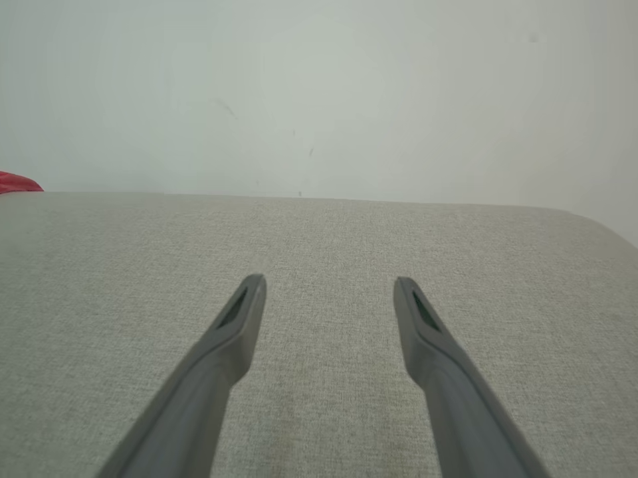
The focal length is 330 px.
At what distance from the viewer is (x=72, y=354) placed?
0.204m

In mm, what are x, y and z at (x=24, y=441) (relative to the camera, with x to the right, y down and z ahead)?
(-151, 104, 164)

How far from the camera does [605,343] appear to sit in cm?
21.5

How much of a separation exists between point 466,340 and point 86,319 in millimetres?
260

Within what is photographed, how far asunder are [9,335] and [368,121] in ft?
1.917

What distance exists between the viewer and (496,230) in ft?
1.154

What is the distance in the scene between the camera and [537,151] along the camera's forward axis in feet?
2.015

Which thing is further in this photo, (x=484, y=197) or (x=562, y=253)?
(x=484, y=197)

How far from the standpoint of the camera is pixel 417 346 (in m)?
0.080

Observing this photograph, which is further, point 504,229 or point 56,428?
point 504,229

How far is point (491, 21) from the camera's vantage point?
51.4 cm

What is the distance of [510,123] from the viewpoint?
59.4 cm

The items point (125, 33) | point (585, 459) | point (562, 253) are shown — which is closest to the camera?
point (585, 459)

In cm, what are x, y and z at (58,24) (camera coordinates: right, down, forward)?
(-48.7, -40.0, 59.5)

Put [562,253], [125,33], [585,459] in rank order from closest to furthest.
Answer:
[585,459] < [562,253] < [125,33]

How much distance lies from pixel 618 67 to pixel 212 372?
77.8 centimetres

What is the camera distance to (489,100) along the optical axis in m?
0.577

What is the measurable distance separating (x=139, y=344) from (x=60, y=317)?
2.75 inches

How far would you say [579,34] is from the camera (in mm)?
506

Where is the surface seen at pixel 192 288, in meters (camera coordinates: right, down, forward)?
(-0.097, 0.038, 0.254)

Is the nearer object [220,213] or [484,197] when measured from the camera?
[220,213]

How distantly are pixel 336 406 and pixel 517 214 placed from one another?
1.124 ft

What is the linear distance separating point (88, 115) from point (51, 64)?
0.363 feet
